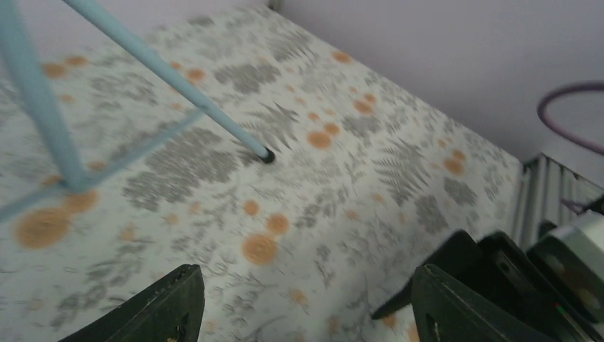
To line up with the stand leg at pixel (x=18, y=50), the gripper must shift left.
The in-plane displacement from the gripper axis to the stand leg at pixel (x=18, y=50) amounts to 183 millimetres left and 59 millimetres up.
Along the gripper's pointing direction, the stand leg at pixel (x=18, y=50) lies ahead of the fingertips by 132 millimetres.
